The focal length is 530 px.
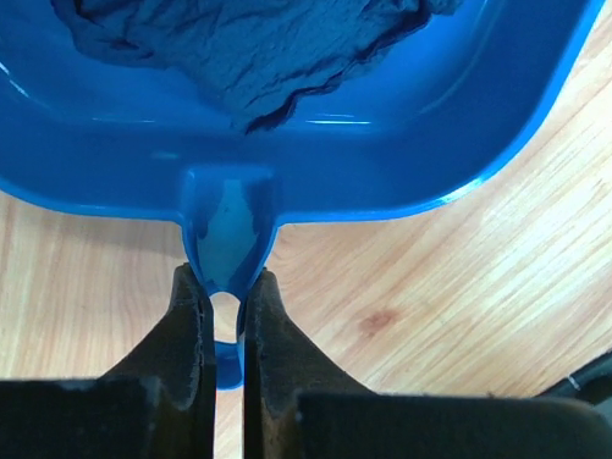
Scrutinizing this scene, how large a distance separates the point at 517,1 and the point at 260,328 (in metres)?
0.080

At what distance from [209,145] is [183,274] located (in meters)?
0.031

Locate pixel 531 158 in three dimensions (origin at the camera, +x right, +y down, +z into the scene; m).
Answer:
(0.061, -0.020, 0.153)

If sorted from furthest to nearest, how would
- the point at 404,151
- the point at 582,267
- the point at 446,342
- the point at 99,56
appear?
the point at 446,342
the point at 582,267
the point at 404,151
the point at 99,56

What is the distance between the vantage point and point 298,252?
0.164 meters

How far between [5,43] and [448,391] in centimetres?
22.7

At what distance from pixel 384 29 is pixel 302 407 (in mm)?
88

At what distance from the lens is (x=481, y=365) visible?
0.239 metres

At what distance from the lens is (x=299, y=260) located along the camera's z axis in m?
0.167

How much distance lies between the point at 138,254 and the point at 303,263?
0.051 meters

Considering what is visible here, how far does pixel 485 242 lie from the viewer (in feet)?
0.579

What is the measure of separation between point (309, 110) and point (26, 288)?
10.4cm

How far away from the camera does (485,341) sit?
0.735ft

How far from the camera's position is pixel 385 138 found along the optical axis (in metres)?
0.124

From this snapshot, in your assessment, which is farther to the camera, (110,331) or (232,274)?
(110,331)

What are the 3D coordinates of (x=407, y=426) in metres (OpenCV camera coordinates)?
(0.006, 0.012, 0.034)

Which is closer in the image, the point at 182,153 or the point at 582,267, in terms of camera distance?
the point at 182,153

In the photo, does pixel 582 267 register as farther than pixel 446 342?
No

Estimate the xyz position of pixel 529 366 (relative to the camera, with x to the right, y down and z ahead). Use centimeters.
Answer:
(9.7, 6.0, 24.6)

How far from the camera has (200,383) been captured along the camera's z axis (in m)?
0.072

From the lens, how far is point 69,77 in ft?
0.346

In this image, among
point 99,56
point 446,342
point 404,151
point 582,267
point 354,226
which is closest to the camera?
point 99,56

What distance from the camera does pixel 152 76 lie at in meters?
0.109
